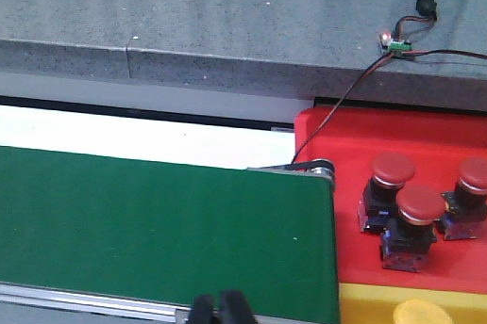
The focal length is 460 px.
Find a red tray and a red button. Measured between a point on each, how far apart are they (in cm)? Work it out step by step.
Red tray: at (482, 266), depth ≈ 42.5 cm
Red button: at (392, 167), depth ≈ 41.1 cm
Gap in the image plane ≈ 12.4 cm
Depth gap = 42.5 - 41.1 = 1.4 cm
Distance = sqrt(gap in the image plane^2 + depth gap^2) = sqrt(12.4^2 + 1.4^2) = 12.5 cm
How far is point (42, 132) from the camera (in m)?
0.572
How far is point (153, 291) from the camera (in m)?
0.321
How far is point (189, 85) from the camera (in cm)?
54.4
